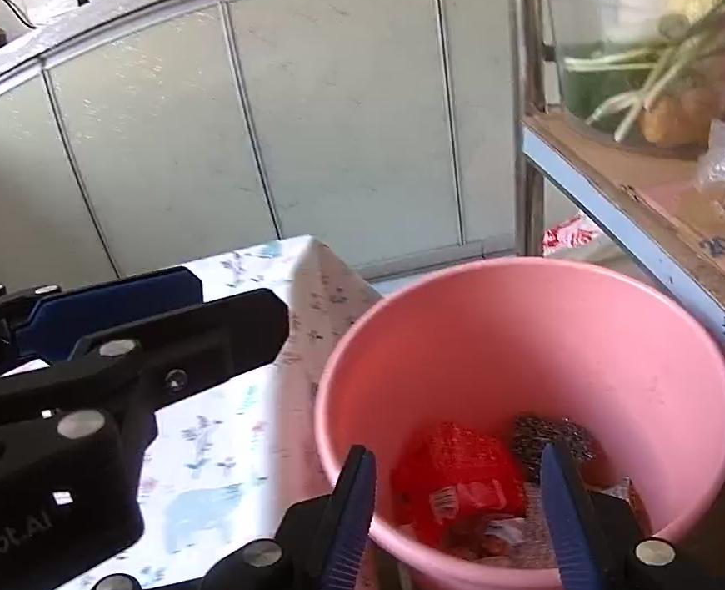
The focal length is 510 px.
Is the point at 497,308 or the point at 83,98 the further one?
the point at 83,98

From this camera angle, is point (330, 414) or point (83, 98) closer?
point (330, 414)

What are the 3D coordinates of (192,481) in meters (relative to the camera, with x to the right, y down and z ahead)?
(-0.096, 0.099, 0.257)

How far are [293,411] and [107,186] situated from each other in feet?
2.996

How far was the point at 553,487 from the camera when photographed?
0.099 metres

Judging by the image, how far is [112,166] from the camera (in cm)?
95.9

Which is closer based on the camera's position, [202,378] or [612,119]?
[202,378]

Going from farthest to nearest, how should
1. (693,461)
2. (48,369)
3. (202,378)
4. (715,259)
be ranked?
(715,259) → (693,461) → (202,378) → (48,369)

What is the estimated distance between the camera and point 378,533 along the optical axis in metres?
0.201

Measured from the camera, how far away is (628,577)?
64 millimetres

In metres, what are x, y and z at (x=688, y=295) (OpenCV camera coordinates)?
(0.212, -0.002, 0.287)

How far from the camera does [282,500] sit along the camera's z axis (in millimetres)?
229

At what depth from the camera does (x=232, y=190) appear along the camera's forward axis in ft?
3.385

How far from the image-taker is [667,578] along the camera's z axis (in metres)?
0.060

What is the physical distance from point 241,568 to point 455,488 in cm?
29.3

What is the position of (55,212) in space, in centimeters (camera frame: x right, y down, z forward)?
(-69.5, -18.8, 98.8)

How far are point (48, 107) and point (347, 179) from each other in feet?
2.200

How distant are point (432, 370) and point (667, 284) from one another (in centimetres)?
17.8

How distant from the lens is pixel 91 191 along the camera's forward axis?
979 millimetres

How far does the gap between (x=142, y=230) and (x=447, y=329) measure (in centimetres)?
90.5

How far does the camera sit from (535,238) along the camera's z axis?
24.45 inches

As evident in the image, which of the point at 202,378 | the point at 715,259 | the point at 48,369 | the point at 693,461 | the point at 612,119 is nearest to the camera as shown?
the point at 48,369

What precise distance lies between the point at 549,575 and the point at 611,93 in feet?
1.279
